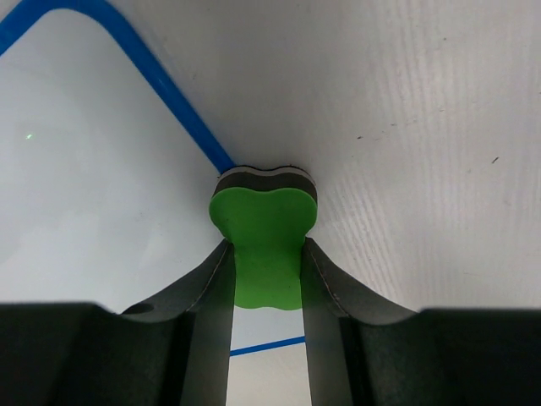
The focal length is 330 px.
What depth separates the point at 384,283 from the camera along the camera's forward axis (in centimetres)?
17.5

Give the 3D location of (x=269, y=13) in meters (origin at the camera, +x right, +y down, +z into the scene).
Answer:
(-0.001, -0.059, 0.100)

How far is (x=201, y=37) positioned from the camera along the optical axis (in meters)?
0.11

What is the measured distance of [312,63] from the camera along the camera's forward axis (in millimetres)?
108

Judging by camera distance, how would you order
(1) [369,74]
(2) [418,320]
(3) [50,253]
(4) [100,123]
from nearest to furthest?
1. (2) [418,320]
2. (1) [369,74]
3. (4) [100,123]
4. (3) [50,253]

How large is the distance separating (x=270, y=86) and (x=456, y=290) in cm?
14.2

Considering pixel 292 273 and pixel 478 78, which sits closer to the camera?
pixel 478 78

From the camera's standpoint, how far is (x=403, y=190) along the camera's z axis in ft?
0.45

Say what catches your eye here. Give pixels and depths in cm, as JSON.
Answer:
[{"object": "green eraser", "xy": [264, 212], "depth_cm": 12.2}]

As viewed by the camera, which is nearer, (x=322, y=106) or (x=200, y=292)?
(x=200, y=292)

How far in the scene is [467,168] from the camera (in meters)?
0.13

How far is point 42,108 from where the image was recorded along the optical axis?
12.9cm

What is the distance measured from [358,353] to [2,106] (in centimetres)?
15.8

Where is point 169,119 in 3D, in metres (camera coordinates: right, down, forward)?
(-0.039, -0.034, 0.126)

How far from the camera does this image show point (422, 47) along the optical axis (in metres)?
0.10

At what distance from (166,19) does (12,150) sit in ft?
0.31

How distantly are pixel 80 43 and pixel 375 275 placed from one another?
0.530 ft

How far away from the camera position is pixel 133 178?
14.6cm
